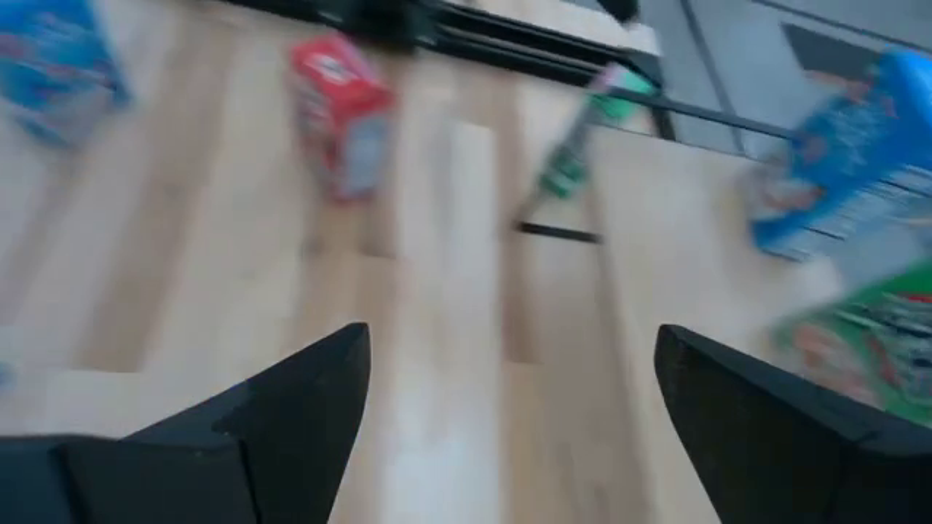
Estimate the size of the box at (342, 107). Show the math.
Actual span ≈ 13.6 cm
Endpoints: (333, 34), (355, 197)
Apparent span = √((355 − 333)² + (197 − 34)²) = 164 px
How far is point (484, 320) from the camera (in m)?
0.421
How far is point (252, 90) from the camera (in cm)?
46.7
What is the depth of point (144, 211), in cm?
38.0
